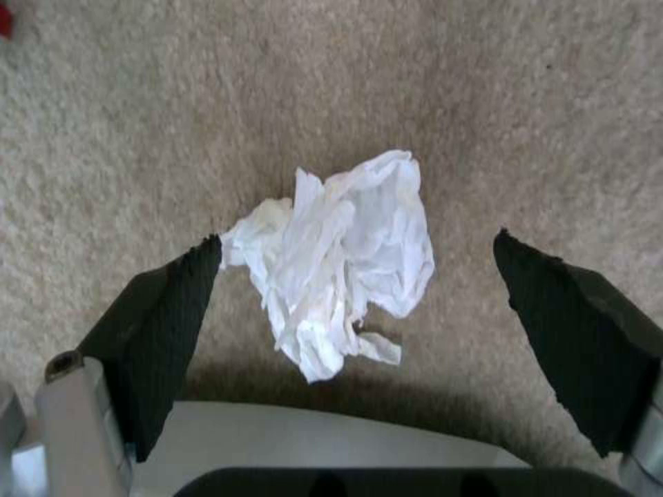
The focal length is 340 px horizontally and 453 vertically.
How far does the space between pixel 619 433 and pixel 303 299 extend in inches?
4.19

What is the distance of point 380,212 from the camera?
5.17 inches

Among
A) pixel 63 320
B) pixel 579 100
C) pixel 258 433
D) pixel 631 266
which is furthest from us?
pixel 63 320

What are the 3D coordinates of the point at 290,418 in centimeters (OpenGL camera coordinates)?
(-2.2, -6.5, -17.4)

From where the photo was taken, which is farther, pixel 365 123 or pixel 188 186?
pixel 188 186

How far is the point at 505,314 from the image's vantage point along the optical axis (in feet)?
0.530

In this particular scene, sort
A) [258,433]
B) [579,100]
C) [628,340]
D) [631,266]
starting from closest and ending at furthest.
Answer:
[628,340]
[579,100]
[631,266]
[258,433]

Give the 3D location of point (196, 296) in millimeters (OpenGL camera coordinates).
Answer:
(-42, -11, -103)

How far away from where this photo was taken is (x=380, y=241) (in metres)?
0.136

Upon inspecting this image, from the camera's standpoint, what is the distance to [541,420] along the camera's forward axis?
192 millimetres

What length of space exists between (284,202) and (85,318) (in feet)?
0.560

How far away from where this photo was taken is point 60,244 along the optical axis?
191 millimetres

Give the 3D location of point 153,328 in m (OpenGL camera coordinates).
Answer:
(-0.044, -0.014, -0.082)

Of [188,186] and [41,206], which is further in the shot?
[41,206]

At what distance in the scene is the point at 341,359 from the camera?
16.2cm

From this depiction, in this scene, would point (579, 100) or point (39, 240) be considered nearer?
point (579, 100)

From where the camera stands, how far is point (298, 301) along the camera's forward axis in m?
0.148

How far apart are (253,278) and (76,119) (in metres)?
0.096

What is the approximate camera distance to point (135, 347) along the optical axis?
75 mm

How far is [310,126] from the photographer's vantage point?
13.4cm

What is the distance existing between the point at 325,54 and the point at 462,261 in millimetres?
89

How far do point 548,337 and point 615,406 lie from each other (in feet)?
0.069

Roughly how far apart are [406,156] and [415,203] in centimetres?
1.6
